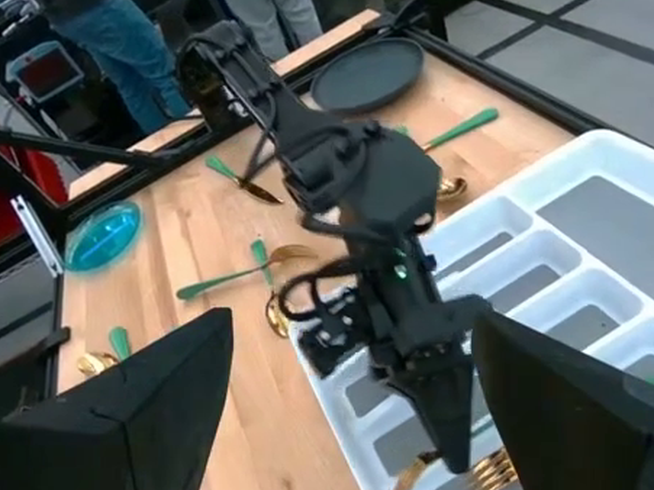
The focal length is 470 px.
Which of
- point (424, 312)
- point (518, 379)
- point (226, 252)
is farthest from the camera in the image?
point (226, 252)

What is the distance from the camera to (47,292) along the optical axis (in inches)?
88.28

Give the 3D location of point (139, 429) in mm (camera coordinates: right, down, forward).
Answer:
(-24, 24, 59)

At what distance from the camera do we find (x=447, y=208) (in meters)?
0.559

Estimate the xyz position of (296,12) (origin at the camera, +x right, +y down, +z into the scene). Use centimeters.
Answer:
(-14.6, -109.9, 220.1)

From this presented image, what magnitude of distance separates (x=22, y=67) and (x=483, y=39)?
7.483 feet

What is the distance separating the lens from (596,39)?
2.049m

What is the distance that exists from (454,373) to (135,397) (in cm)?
29.5

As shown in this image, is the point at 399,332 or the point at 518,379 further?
the point at 399,332

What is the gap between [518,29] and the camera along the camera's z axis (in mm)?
2279

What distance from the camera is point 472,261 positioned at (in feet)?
1.592

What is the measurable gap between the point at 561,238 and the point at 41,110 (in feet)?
9.044

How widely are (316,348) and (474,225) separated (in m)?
0.243

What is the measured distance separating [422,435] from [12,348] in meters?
2.240

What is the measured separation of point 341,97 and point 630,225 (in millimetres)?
466

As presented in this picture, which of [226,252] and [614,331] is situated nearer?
[614,331]

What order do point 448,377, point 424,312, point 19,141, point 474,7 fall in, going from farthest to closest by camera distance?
point 474,7
point 19,141
point 448,377
point 424,312

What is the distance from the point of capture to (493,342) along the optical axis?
9.8 cm

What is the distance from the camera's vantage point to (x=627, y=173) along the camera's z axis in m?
0.482

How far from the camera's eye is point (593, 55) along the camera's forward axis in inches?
78.03

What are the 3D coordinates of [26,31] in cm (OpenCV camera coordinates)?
(-145.3, -103.4, 219.7)

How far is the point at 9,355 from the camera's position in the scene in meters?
2.019

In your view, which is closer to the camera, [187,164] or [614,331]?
[614,331]
